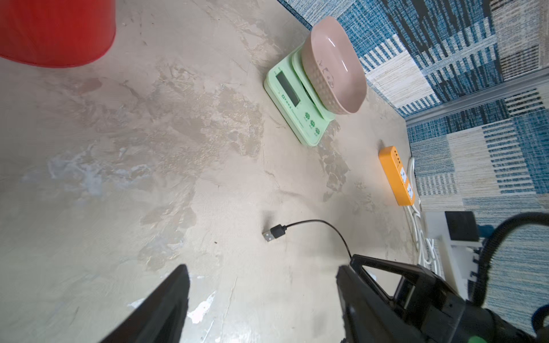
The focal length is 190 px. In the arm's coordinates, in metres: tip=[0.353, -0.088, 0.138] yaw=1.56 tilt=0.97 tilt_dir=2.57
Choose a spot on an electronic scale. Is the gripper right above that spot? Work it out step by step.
Electronic scale: at (288, 87)
Going straight down, the gripper lands at: (189, 253)
Error right in the picture ~ 0.115 m
Error up in the picture ~ 0.214 m
Picture right, in the arm's axes = (cos(yaw), sin(yaw)) = (cos(1.56), sin(1.56)) = (0.011, 1.000)
Picture up, in the arm's axes = (-sin(yaw), cos(yaw)) = (-1.000, 0.011)
Move = error right * picture right + error up * picture up = 0.115 * (0.011, 1.000) + 0.214 * (-1.000, 0.011) = (-0.213, 0.117) m
Goal = tip + move = (0.353, -0.088) + (-0.213, 0.117) = (0.140, 0.029) m
Distance to move = sqrt((-0.213)**2 + 0.117**2) = 0.243 m
Lined up (within 0.02 m)? 0.243 >= 0.02, so no
